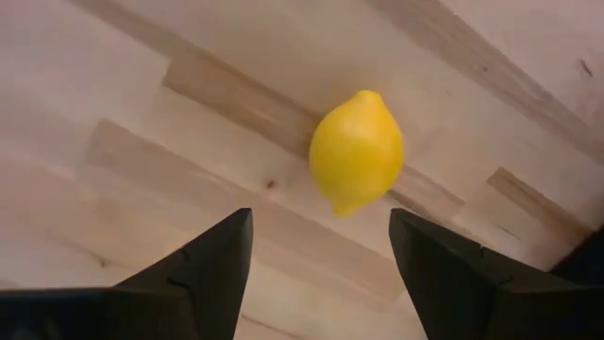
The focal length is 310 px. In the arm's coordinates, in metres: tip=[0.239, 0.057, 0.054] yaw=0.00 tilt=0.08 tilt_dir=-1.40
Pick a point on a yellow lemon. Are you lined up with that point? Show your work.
Yellow lemon: pixel (357, 137)
Going straight down, the gripper lands at: (324, 179)
Offset right in the image ~ 0.013 m
Offset up in the image ~ 0.020 m
Image right, in the arm's axes = (cos(yaw), sin(yaw)) = (cos(0.00), sin(0.00)) = (1.000, 0.000)
Image up, in the arm's axes = (-sin(yaw), cos(yaw)) = (0.000, 1.000)
Move = offset right * image right + offset up * image up = 0.013 * (1.000, 0.000) + 0.020 * (0.000, 1.000) = (0.013, 0.020) m
New position = tip + move = (0.239, 0.057) + (0.013, 0.020) = (0.252, 0.077) m
Length of the move = sqrt(0.013**2 + 0.020**2) = 0.024 m
Lined up (within 0.02 m)? 0.024 >= 0.02, so no
